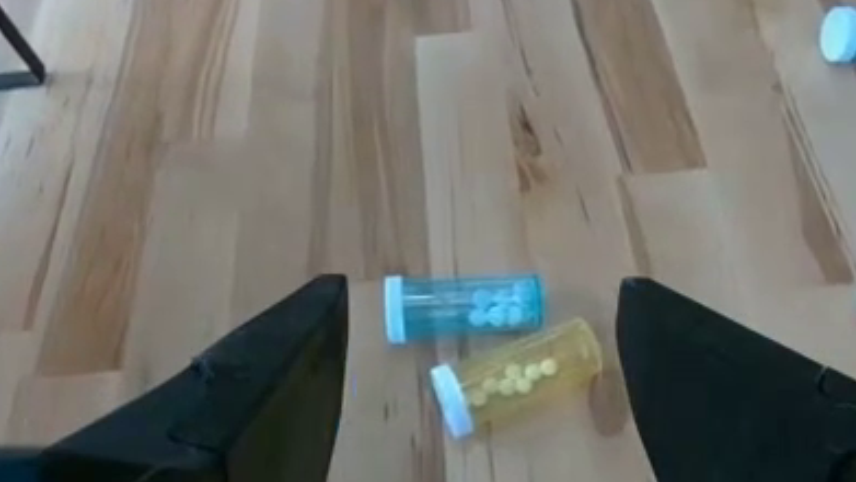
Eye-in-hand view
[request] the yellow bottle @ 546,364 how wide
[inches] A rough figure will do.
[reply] Around 1 inch
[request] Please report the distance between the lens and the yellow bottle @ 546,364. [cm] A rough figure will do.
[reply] Around 27 centimeters
